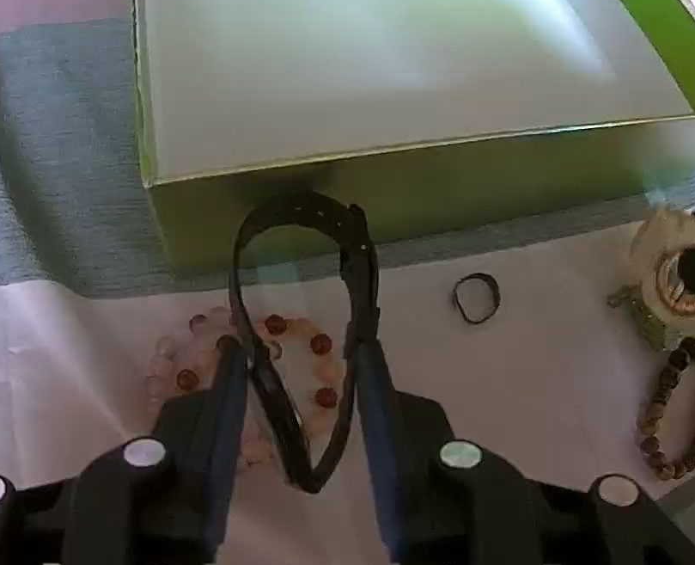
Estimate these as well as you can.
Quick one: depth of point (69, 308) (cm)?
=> 17.7 centimetres
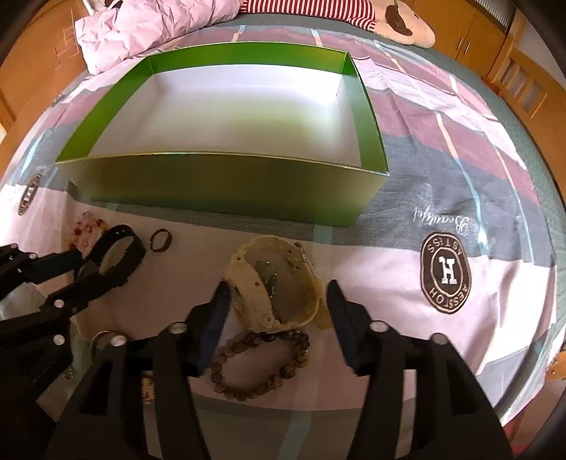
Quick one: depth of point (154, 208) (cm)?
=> 17.6 centimetres
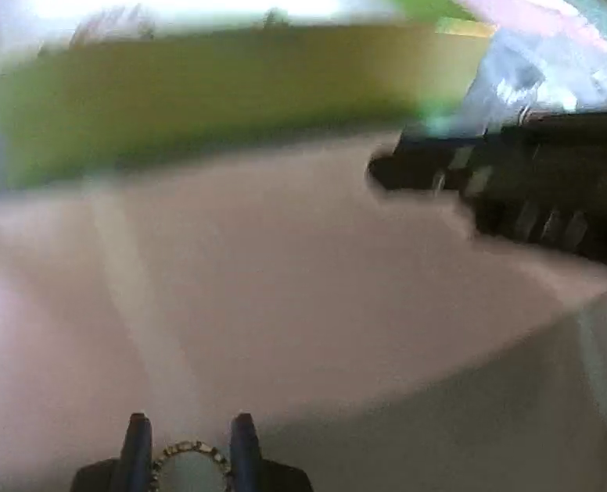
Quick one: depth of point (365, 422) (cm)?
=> 17.0 centimetres
